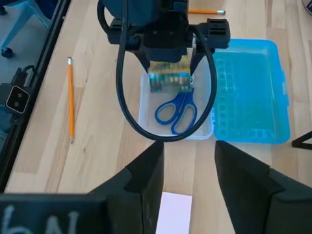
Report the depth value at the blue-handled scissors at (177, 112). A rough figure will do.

Roughly 16 in

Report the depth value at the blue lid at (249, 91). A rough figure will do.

Roughly 16 in

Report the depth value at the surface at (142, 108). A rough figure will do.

Roughly 16 in

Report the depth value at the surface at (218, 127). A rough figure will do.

Roughly 16 in

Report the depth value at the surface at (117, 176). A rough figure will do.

Roughly 3 in

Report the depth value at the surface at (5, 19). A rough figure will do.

Roughly 60 in

